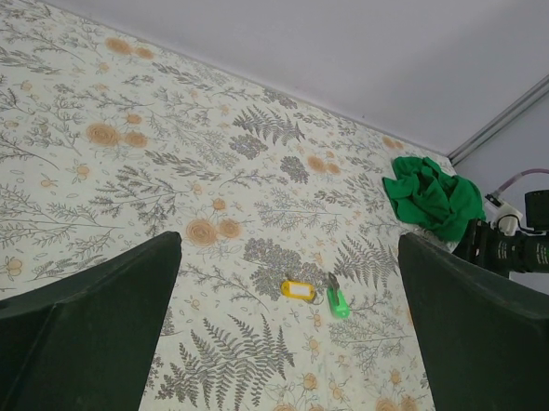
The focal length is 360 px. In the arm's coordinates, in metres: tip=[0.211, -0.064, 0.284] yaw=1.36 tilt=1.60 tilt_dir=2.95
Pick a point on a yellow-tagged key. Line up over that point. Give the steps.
Yellow-tagged key: pixel (301, 290)
Spot straight below the gripper: (141, 388)
Offset right in the image ≈ 0.169 m
Offset up in the image ≈ 0.138 m
Image right, in the arm's axes = (cos(yaw), sin(yaw)) = (cos(1.36), sin(1.36)) = (0.209, 0.978)
Image up, in the arm's axes = (-sin(yaw), cos(yaw)) = (-0.978, 0.209)
Move = offset right × image right + offset up × image up = 0.169 × (0.209, 0.978) + 0.138 × (-0.978, 0.209) = (-0.100, 0.194) m
New position = tip + move = (0.211, -0.064) + (-0.100, 0.194) = (0.111, 0.130) m
Distance to move = √((-0.100)² + 0.194²) = 0.218 m
Lined up already (within 0.02 m)? 0.218 ≥ 0.02, so no
